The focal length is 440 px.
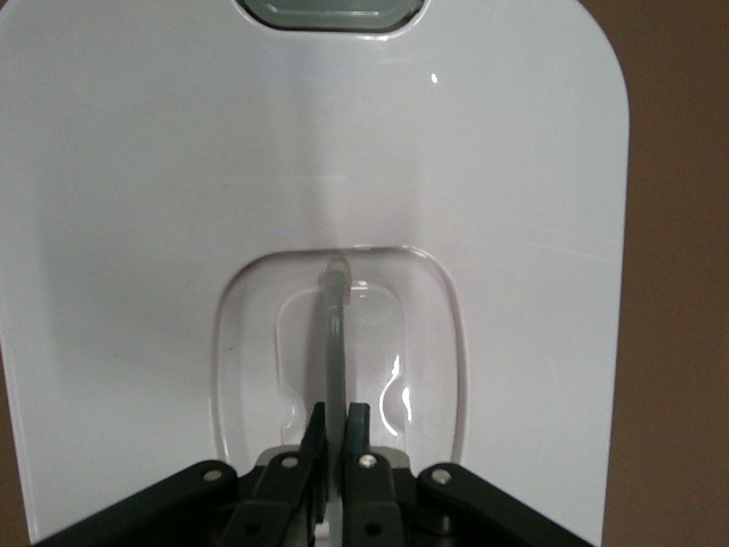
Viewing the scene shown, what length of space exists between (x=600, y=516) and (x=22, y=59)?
0.278 m

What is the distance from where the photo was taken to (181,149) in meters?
0.145

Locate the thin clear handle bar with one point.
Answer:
(333, 331)

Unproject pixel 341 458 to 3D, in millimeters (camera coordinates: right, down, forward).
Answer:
(-8, 57, 139)

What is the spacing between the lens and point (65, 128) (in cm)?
13.9

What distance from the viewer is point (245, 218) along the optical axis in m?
0.152

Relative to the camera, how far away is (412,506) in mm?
108

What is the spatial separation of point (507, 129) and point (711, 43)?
0.090m

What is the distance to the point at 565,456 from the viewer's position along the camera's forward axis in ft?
0.612

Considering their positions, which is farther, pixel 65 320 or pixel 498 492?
pixel 65 320

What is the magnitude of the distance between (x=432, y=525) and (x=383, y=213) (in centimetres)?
9.8

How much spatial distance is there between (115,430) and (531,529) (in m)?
0.142

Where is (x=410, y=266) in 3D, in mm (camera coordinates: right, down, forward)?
(16, -5, 162)

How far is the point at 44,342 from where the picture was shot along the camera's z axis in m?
0.149

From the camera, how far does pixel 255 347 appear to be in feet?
0.534

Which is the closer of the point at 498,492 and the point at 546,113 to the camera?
the point at 498,492

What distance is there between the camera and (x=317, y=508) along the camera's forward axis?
0.127 m

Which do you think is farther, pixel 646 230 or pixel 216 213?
pixel 646 230
